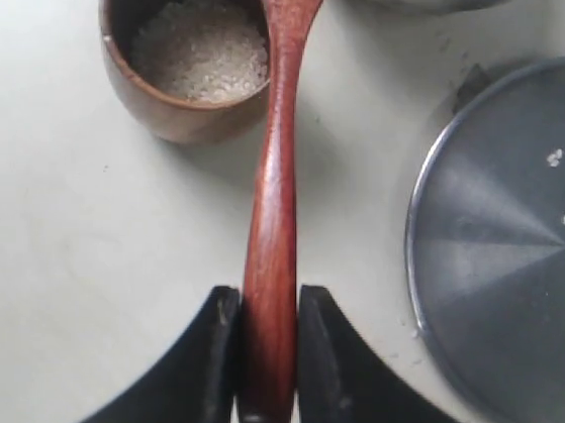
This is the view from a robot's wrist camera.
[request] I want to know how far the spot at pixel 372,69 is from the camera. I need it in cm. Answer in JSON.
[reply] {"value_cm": 25.6}
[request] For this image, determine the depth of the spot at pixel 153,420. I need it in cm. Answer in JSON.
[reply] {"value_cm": 6.6}
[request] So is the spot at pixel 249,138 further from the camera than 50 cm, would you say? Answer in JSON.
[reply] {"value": false}
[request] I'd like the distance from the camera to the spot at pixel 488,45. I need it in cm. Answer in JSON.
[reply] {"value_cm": 26.9}
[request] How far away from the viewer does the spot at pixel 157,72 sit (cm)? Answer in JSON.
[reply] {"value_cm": 20.5}
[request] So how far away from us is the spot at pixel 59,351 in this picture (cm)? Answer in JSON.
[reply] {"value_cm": 22.7}
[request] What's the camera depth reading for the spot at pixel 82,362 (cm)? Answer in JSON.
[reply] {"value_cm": 22.9}
